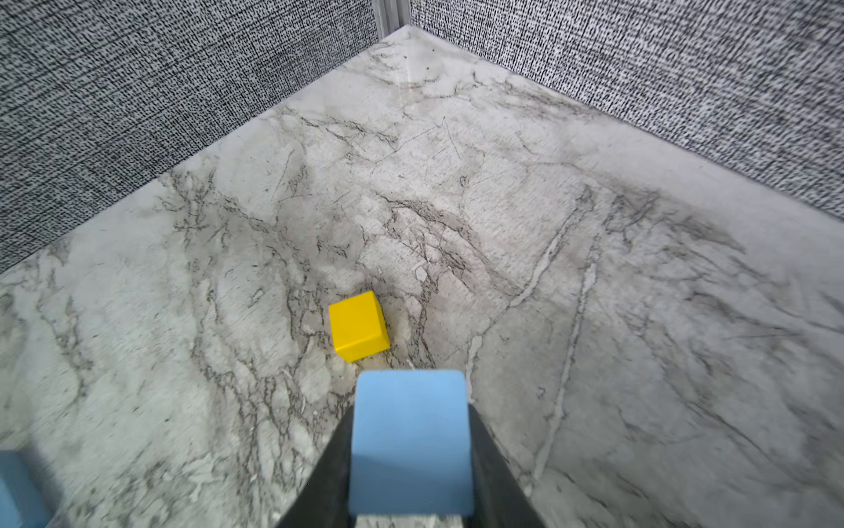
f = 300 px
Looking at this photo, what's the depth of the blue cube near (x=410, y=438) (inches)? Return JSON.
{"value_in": 2.9}
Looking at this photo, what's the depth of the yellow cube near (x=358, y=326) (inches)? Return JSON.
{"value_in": 7.3}
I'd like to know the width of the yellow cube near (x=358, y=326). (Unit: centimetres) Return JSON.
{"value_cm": 3.5}
